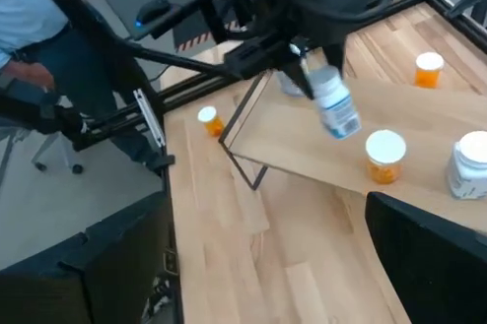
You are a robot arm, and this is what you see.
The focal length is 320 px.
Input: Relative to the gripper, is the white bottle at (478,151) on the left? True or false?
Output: false
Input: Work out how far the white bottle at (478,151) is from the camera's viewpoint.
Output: 13.0 inches
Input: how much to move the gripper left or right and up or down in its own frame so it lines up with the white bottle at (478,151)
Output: right: 9.3 inches, down: 2.5 inches
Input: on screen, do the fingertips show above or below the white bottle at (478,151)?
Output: below
